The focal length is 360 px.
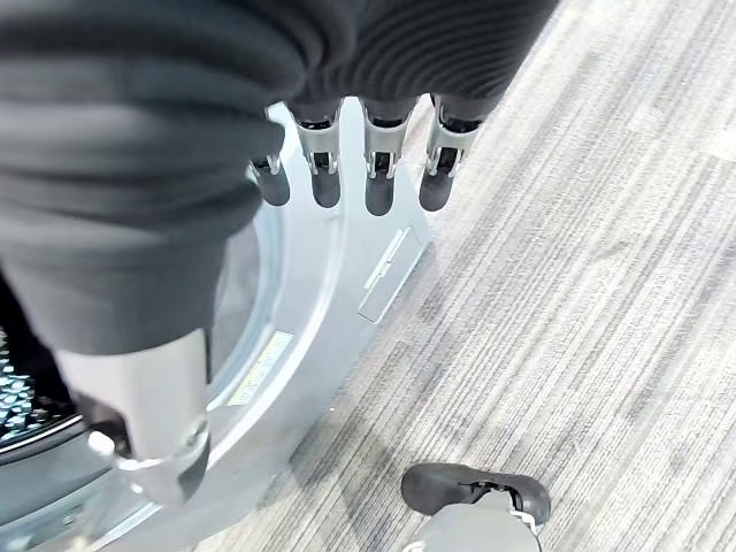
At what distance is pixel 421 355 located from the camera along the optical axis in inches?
20.69

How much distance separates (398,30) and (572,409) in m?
0.516

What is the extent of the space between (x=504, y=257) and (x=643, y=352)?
0.203 m

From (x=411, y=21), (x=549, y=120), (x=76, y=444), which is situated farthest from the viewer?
(x=549, y=120)

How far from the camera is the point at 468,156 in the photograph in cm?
56.8

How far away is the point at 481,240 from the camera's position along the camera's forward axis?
0.533m

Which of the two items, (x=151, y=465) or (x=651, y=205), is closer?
(x=151, y=465)

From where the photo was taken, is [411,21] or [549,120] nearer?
[411,21]

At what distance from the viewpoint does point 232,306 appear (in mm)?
293

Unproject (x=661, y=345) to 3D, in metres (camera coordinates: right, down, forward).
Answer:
(0.383, 0.067, 0.443)

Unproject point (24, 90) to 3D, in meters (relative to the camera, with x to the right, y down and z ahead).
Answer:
(-0.033, -0.021, 0.037)

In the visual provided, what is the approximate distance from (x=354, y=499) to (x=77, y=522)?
0.348m

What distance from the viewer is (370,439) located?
0.526 metres

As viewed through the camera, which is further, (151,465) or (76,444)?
(76,444)

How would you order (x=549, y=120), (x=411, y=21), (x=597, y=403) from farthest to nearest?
(x=549, y=120) > (x=597, y=403) > (x=411, y=21)

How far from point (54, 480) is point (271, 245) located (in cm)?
22.8

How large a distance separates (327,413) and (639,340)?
430 millimetres

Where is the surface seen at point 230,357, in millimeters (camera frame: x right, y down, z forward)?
(-106, 58, 319)

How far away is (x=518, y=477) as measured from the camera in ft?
1.470

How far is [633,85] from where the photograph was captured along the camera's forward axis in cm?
51.7

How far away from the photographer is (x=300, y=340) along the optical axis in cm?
35.1

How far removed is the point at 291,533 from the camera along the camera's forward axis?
0.537 metres

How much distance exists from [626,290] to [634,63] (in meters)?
0.341
